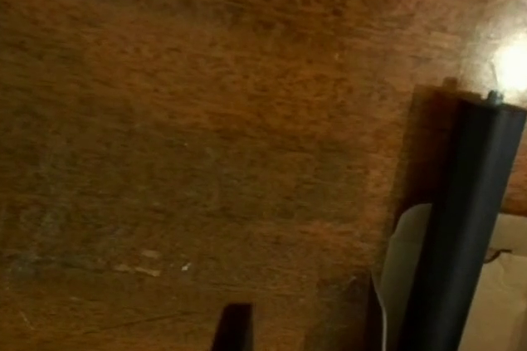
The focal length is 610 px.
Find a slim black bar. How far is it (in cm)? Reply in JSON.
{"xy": [456, 251], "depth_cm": 23.5}
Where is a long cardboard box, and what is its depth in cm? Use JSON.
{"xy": [514, 318], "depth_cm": 28.3}
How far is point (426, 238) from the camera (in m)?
0.244
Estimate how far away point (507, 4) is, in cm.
23.2
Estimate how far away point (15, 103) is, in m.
0.238
